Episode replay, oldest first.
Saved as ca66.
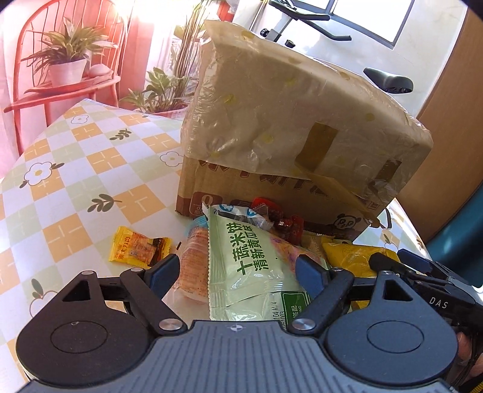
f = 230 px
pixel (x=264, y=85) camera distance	16.8cm
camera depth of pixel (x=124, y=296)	8.3cm
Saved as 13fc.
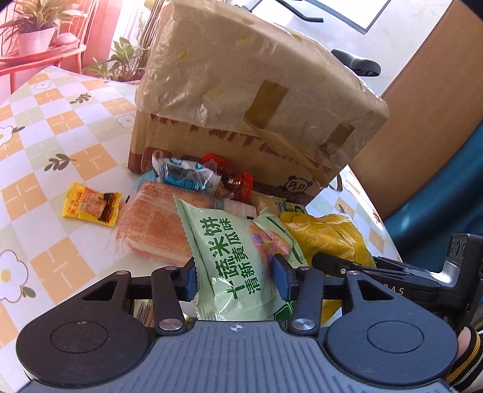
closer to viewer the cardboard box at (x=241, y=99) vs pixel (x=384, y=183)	the cardboard box at (x=241, y=99)
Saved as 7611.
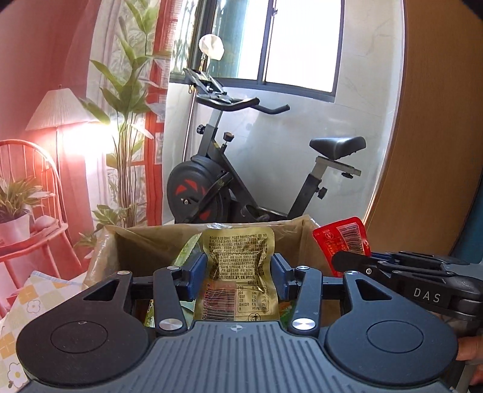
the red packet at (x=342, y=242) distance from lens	18.2cm
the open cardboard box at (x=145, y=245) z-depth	27.4cm
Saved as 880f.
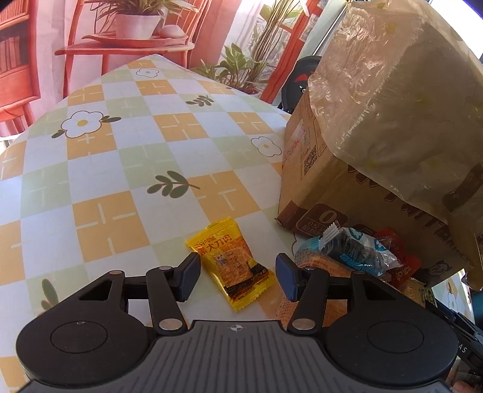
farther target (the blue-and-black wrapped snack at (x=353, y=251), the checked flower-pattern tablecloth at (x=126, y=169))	the checked flower-pattern tablecloth
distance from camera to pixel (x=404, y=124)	11.0cm
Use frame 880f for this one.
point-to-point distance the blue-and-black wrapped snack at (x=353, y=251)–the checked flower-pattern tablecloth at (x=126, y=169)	21.8cm
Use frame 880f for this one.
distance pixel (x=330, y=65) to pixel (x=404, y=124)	13.5cm
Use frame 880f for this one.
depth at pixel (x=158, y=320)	6.1cm
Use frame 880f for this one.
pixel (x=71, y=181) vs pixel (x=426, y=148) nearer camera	pixel (x=426, y=148)
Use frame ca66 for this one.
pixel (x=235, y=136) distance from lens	20.2cm
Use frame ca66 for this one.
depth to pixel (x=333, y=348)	4.8cm
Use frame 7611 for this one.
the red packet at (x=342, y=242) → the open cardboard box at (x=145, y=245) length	23.3cm
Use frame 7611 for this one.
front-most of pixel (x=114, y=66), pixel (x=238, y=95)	pixel (x=114, y=66)
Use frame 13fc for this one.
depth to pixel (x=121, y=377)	3.6cm
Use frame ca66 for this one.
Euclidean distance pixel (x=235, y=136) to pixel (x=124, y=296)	16.5cm
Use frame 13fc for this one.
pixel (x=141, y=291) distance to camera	8.6cm
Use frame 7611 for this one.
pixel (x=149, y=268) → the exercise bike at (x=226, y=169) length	92.1cm
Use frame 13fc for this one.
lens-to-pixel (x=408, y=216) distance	52.6cm
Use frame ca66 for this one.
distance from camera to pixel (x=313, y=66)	15.3cm
